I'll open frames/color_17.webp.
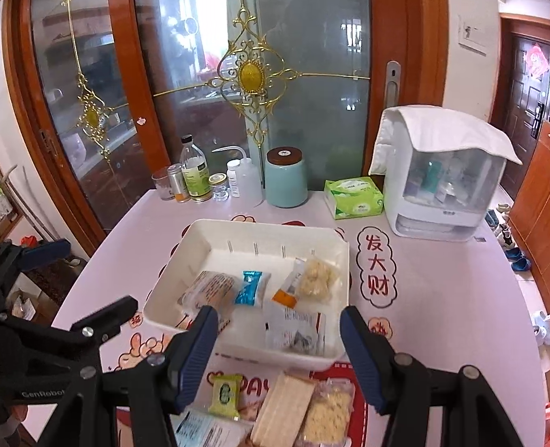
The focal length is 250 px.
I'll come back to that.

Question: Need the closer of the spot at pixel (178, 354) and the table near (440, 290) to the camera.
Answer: the spot at pixel (178, 354)

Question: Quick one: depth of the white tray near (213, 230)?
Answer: approximately 0.515 metres

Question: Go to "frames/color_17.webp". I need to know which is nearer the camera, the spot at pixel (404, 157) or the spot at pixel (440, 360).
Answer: the spot at pixel (440, 360)

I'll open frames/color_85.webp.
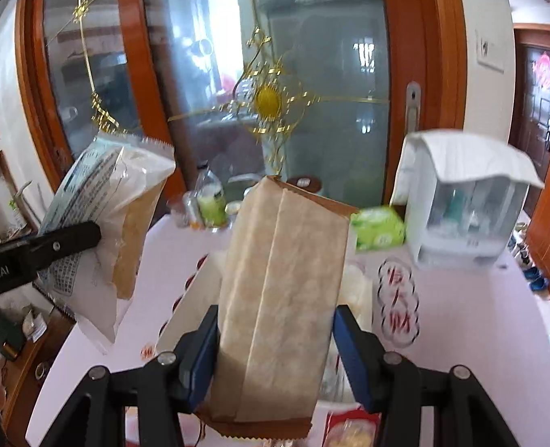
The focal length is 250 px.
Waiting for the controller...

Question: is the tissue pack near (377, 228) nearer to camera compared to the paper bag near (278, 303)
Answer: nope

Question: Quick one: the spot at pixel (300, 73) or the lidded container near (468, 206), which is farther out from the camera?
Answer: the spot at pixel (300, 73)

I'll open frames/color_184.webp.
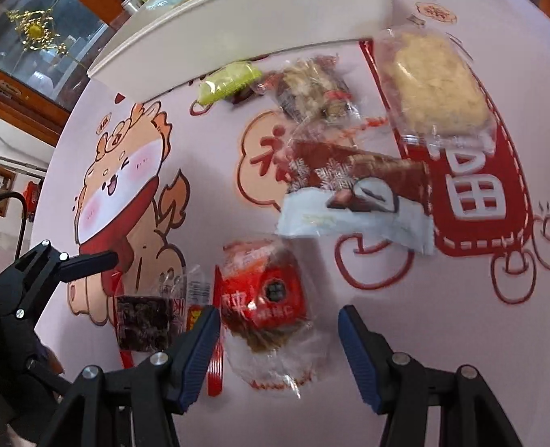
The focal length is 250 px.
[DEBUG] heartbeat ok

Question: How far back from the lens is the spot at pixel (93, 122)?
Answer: approximately 0.316 metres

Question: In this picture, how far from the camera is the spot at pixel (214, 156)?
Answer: approximately 0.180 metres

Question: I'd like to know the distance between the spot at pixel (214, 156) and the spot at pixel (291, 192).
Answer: approximately 0.086 metres

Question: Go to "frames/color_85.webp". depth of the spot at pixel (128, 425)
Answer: approximately 0.265 metres

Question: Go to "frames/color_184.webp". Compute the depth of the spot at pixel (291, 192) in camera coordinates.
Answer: approximately 0.123 metres

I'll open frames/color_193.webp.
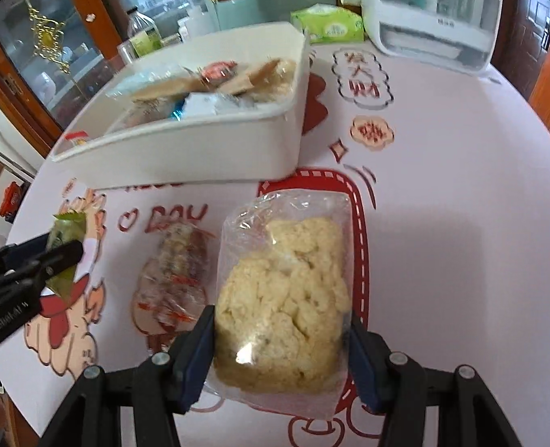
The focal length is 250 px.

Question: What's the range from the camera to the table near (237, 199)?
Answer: approximately 0.230 metres

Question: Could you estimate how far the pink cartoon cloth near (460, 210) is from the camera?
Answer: approximately 0.187 metres

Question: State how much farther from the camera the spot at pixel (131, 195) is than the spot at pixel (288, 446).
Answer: approximately 0.142 metres

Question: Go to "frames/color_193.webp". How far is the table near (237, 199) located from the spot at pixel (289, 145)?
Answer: approximately 0.072 metres

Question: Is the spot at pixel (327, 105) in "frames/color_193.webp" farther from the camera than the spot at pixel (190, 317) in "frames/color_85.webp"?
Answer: nope

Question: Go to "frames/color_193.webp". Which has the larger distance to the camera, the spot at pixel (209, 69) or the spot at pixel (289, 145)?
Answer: the spot at pixel (209, 69)

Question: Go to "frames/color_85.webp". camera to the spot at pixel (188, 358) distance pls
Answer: approximately 0.074 metres

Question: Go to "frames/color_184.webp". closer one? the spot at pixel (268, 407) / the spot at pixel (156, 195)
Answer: the spot at pixel (268, 407)

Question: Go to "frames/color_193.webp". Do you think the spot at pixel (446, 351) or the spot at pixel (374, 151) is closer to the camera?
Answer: the spot at pixel (446, 351)

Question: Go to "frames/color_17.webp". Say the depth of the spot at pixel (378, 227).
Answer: approximately 0.568 metres

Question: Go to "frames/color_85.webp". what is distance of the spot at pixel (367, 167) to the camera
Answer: approximately 0.612 metres

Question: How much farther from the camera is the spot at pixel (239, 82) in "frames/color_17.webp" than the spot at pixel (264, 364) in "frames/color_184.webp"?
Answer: 0.457 metres

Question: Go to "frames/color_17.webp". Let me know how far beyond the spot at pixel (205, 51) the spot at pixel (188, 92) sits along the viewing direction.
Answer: approximately 0.085 metres

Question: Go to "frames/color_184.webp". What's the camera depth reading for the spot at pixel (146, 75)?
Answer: approximately 0.203 metres

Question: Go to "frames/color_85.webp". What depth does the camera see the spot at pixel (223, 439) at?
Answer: approximately 0.262 metres

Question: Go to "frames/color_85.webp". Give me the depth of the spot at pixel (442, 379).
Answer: approximately 0.059 metres

